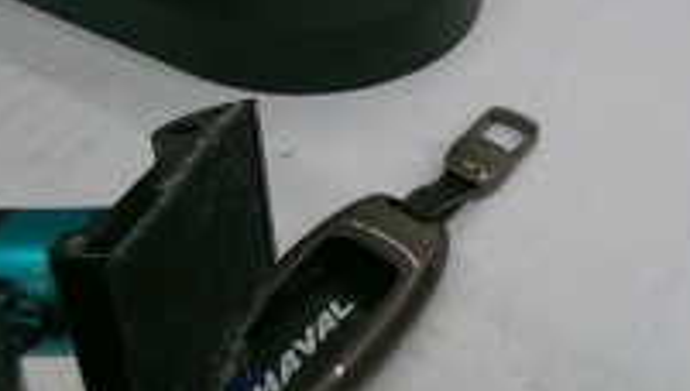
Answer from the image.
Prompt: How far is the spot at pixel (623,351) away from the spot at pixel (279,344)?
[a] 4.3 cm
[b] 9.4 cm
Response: [b]

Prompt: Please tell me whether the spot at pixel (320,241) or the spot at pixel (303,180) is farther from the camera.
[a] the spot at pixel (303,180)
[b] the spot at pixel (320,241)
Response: [a]

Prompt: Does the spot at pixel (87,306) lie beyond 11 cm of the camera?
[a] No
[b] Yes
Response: [a]

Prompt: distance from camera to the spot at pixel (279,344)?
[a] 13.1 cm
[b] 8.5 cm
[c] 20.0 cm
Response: [c]

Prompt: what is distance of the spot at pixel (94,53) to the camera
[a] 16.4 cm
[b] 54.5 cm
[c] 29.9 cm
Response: [c]

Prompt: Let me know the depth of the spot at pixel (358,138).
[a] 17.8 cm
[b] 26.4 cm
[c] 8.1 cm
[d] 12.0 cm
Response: [b]

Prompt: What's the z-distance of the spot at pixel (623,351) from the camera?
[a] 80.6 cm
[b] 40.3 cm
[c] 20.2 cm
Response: [c]

